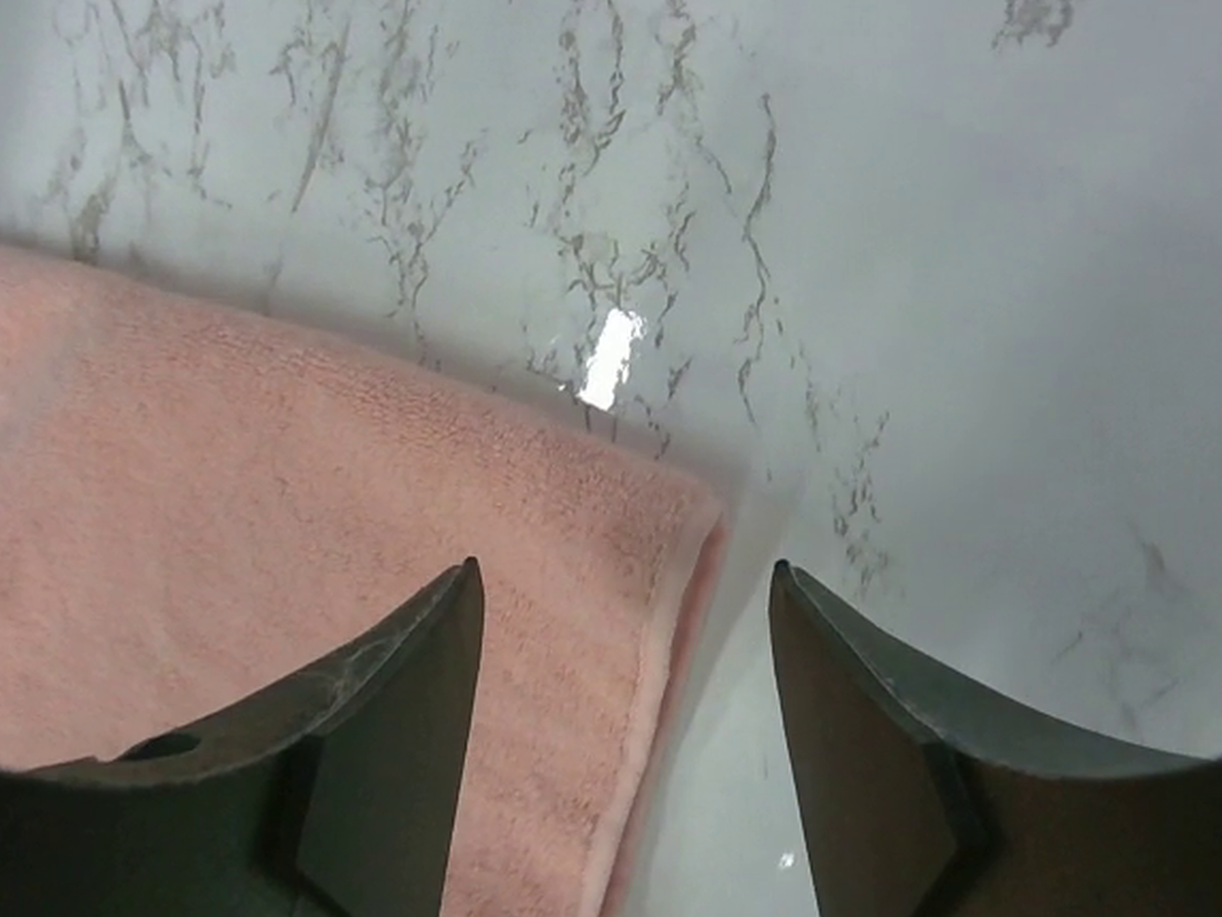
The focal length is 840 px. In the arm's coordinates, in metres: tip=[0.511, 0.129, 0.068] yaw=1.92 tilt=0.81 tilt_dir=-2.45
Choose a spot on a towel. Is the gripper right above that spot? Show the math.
Towel: pixel (203, 489)
Spot straight below the gripper: (670, 559)
Error right in the image: about -0.141 m
Error up in the image: about 0.007 m
Image right, in the arm's axes = (cos(yaw), sin(yaw)) = (cos(1.92), sin(1.92)) = (-0.342, 0.940)
Image up, in the arm's axes = (-sin(yaw), cos(yaw)) = (-0.940, -0.342)
Move = error right * image right + error up * image up = -0.141 * (-0.342, 0.940) + 0.007 * (-0.940, -0.342) = (0.042, -0.135) m
New position = tip + move = (0.511, 0.129) + (0.042, -0.135) = (0.553, -0.006) m
Length of the move = sqrt(0.042^2 + (-0.135)^2) = 0.141 m
Lined up (within 0.02 m)? 0.141 >= 0.02, so no
